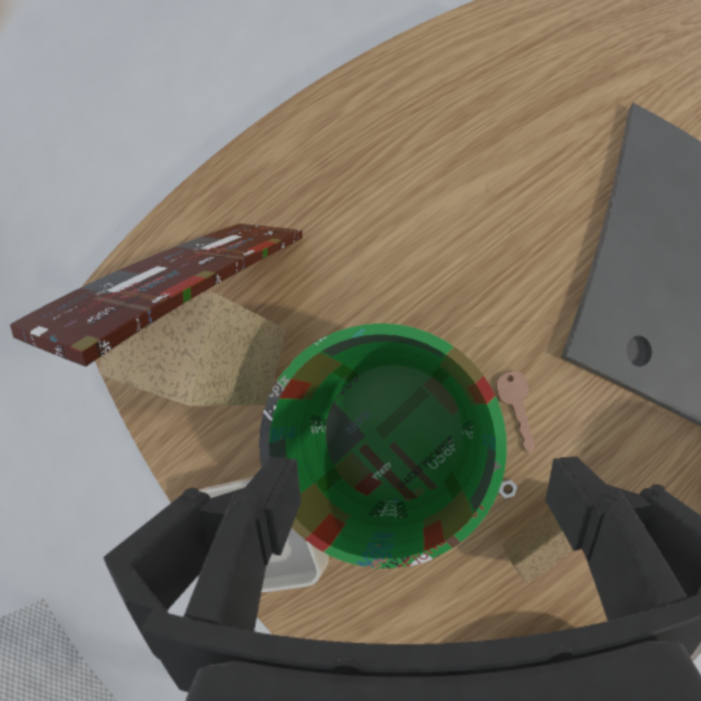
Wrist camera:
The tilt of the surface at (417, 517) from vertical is 7 degrees.
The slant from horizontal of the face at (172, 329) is 0 degrees.
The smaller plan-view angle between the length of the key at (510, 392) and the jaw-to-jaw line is 73 degrees.
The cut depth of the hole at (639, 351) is 7 mm.
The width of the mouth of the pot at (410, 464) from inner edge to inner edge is 93 mm.
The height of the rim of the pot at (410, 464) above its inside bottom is 72 mm.
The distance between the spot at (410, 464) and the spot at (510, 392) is 70 mm.
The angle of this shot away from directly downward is 13 degrees.
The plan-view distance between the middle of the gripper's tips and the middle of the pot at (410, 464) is 20 mm.
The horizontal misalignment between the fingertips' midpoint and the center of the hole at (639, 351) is 141 mm.
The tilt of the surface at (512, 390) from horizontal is 0 degrees.
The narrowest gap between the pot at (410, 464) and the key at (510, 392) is 20 mm.
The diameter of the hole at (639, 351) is 19 mm.
